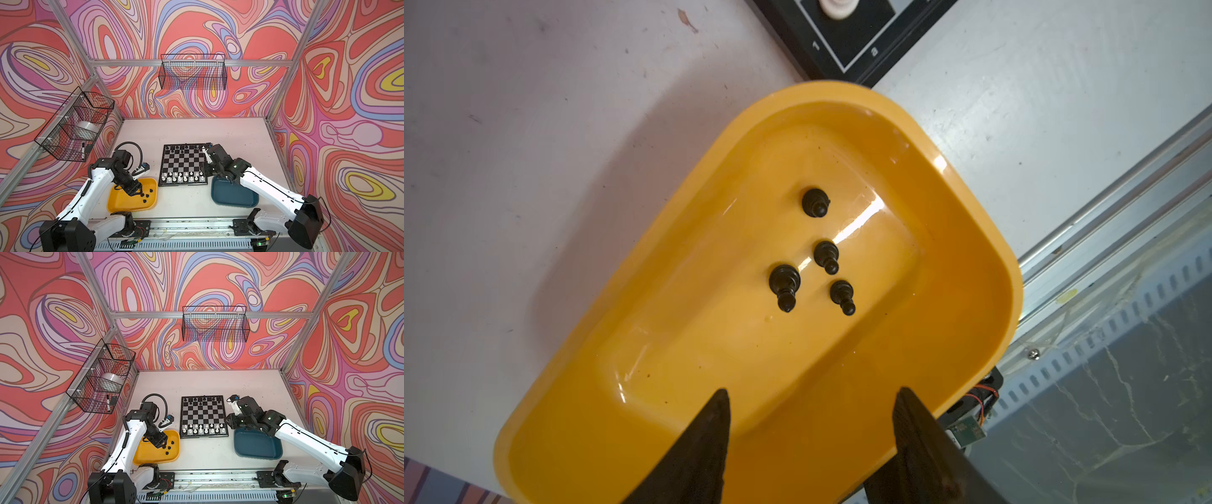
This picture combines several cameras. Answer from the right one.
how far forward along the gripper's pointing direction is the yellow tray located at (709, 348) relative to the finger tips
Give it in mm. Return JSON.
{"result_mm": 84}
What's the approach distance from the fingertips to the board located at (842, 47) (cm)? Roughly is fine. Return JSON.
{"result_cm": 9}
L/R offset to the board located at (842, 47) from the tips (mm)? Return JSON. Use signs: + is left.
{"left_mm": -17}
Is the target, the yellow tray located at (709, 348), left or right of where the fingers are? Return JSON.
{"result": "left"}
